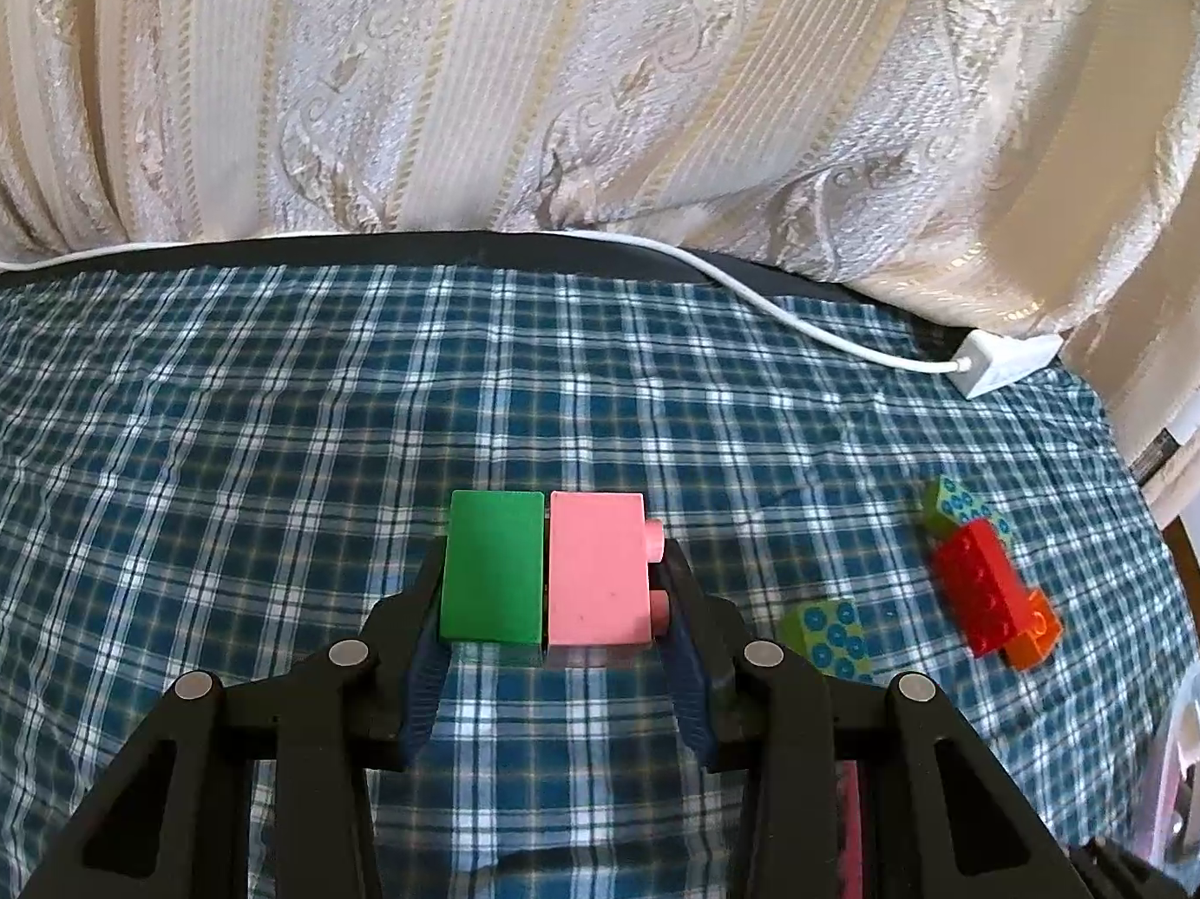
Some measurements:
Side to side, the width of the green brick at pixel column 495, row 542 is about two centimetres.
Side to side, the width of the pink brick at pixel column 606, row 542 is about two centimetres.
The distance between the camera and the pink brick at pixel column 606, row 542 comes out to ten centimetres.
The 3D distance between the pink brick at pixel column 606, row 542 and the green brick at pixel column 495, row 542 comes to two centimetres.
